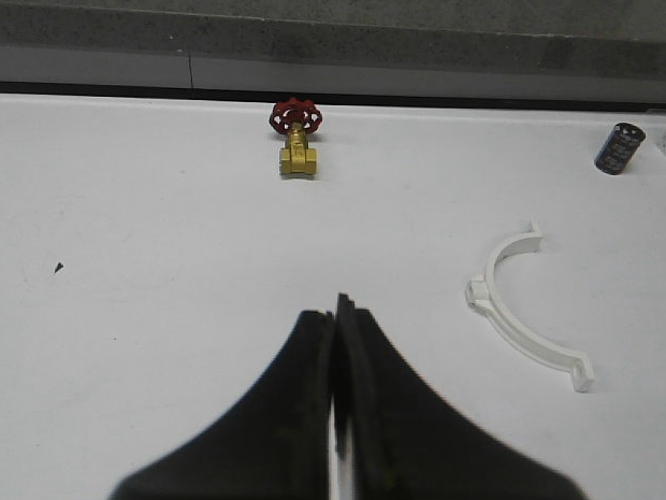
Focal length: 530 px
Operator: For this image, determine the depth of the point at column 82, row 358. No need to be exact.
Robot: 14 inches.
Operator: Looking at this photo, what's the depth of the point at column 249, row 154? No need to be exact.
Robot: 20 inches.
Operator: Checking: how far is the point at column 217, row 105 from my camera right now? No need to be exact.
Robot: 22 inches.
Operator: Check whether the point at column 293, row 346 lies at a greater depth than the point at column 624, row 188.
Robot: No.
Operator: Depth estimate for the point at column 1, row 62, please. No need to be exact.
Robot: 20 inches.
Operator: Please give distance of the point at column 1, row 62 from the point at column 293, row 346. No need to be exact.
Robot: 22 inches.
Operator: How far away from the viewer does the point at column 612, row 485 sit? No need to be exact.
Robot: 13 inches.
Operator: What's the straight distance from the point at column 217, row 105 over to the point at column 624, row 188? No need to be exact.
Robot: 17 inches.
